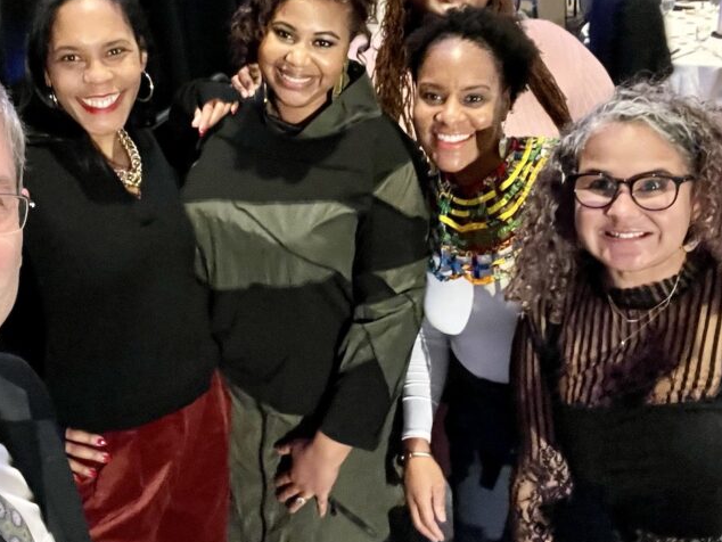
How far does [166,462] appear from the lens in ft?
5.78

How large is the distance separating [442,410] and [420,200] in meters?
0.53

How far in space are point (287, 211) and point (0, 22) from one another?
0.86 metres

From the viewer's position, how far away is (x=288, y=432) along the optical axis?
6.06 ft

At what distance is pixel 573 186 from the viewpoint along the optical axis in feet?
4.81

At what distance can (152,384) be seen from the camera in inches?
66.1

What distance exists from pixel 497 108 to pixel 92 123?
0.76 metres

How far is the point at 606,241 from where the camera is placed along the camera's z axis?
1425mm

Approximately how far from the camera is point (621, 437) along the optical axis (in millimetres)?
1486

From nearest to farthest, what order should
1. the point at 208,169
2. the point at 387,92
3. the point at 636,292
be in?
the point at 636,292 < the point at 208,169 < the point at 387,92

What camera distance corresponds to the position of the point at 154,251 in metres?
1.61

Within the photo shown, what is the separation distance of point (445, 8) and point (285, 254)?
956 mm

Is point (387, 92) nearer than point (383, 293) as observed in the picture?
No

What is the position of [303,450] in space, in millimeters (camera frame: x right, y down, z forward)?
(-120, 370, 1817)

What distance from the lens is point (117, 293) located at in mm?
1579

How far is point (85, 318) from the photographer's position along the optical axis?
158cm

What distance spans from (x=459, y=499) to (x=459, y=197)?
0.68 metres

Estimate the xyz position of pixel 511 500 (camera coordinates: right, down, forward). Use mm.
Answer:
(284, 433, 1687)

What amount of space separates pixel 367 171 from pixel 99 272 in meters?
0.53

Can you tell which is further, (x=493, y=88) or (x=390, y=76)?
(x=390, y=76)

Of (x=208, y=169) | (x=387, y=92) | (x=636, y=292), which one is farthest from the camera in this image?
(x=387, y=92)

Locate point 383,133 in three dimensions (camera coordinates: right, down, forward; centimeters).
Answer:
(4, -27, 171)

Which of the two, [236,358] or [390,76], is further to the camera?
[390,76]
